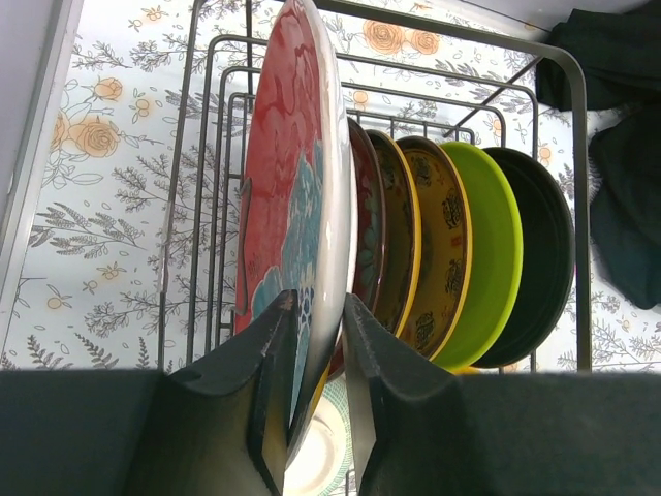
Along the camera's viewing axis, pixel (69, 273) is 288 mm out.
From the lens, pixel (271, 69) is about 195 mm away.
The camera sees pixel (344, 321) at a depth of 118 mm.
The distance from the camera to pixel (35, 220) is 285 mm.
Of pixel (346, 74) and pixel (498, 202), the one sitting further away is pixel (346, 74).
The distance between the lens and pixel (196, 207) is 306 mm.
